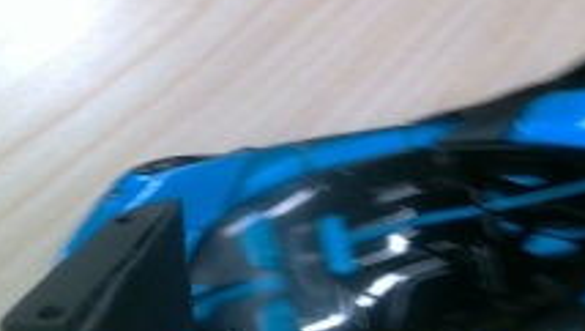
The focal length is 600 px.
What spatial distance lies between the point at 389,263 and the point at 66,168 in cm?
9.5

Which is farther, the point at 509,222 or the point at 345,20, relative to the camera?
the point at 345,20

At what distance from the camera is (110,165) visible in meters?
0.161

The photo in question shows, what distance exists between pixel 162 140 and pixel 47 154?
30mm

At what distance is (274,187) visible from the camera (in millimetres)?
128

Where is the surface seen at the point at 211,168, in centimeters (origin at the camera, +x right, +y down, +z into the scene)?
(-1.7, 0.1, 13.0)

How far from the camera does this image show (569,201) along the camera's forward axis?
11.7 cm

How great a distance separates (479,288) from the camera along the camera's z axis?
0.350 ft

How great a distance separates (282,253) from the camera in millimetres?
118

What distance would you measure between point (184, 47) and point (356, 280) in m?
0.102

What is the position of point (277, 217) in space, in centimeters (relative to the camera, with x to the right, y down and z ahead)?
(-0.3, 1.1, 12.3)

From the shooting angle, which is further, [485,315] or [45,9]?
[45,9]

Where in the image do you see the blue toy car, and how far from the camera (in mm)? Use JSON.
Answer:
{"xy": [381, 266], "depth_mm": 108}

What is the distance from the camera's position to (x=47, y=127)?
168mm

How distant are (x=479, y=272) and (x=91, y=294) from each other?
6.9 cm

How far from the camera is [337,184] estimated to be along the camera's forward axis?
122 millimetres

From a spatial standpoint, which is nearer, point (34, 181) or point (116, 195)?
point (116, 195)

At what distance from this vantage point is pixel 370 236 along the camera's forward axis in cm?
11.1
